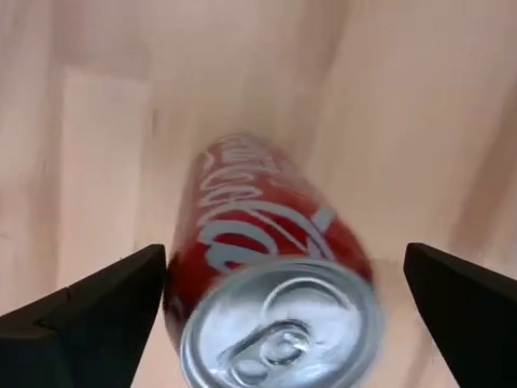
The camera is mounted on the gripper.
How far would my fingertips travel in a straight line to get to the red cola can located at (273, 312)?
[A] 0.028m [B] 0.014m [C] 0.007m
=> A
